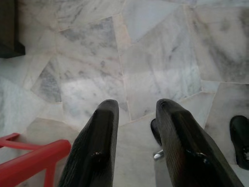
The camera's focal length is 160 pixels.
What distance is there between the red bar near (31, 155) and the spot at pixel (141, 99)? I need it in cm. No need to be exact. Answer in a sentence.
The red bar near (31, 155) and the spot at pixel (141, 99) sit about 46cm from each other.

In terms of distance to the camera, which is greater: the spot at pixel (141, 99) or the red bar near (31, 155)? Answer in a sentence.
Of the spot at pixel (141, 99) and the red bar near (31, 155), the camera is farther from the spot at pixel (141, 99).

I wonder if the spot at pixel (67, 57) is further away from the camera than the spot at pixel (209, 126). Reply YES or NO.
YES

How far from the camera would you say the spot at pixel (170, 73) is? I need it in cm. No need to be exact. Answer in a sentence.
The spot at pixel (170, 73) has a depth from the camera of 67cm.

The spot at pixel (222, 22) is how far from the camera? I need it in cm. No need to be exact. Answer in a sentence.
The range from the camera to the spot at pixel (222, 22) is 65cm.

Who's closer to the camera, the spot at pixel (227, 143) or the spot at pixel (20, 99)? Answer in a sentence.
For the spot at pixel (227, 143) versus the spot at pixel (20, 99), closer to the camera is the spot at pixel (227, 143).

